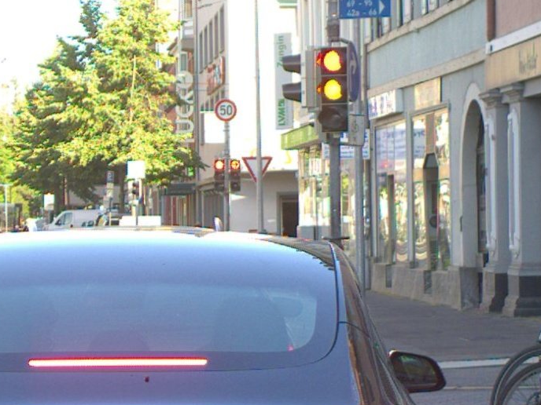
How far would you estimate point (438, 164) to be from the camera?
49019 mm

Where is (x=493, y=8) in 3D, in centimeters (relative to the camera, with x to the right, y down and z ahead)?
(346, -301, 4236)

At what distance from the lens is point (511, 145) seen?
130ft

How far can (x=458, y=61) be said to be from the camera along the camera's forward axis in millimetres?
46181

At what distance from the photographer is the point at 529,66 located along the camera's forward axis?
38524mm

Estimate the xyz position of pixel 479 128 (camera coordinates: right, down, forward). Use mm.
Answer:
(3372, -1195, 43889)

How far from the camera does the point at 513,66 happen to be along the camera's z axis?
40.3 m

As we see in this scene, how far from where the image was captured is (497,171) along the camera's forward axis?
43276 millimetres

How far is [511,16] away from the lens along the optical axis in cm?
4066

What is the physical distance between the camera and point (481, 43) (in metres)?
43.5

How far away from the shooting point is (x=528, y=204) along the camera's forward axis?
39.3m
